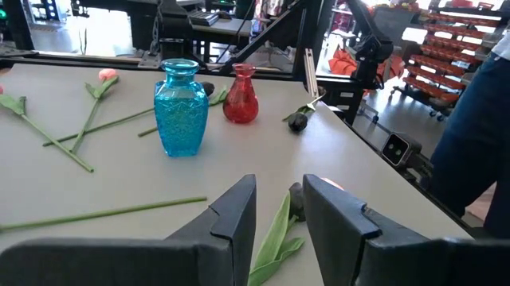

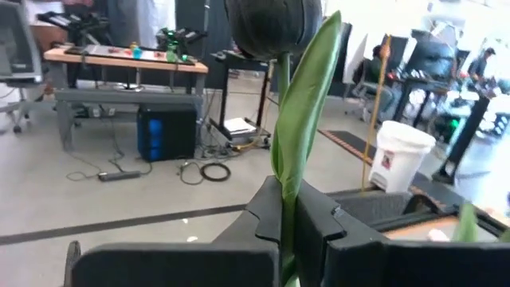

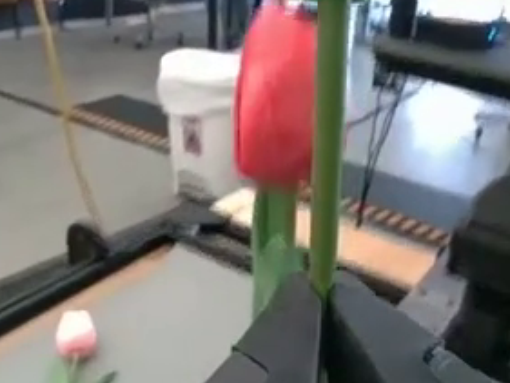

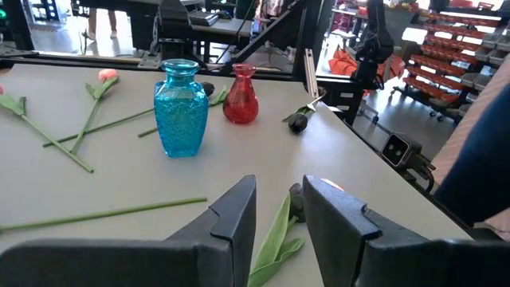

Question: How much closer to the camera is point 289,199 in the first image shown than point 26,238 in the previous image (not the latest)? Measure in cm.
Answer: 202.5

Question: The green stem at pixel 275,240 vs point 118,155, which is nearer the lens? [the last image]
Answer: green stem at pixel 275,240

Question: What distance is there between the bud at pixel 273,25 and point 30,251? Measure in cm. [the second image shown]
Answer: 182.0

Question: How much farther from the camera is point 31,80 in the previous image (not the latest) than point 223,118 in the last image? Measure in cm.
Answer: 366.6

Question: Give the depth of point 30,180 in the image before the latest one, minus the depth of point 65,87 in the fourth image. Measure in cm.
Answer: 222.7

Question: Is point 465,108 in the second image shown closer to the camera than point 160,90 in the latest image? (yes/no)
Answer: no

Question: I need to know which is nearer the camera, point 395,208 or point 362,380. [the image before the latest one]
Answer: point 362,380

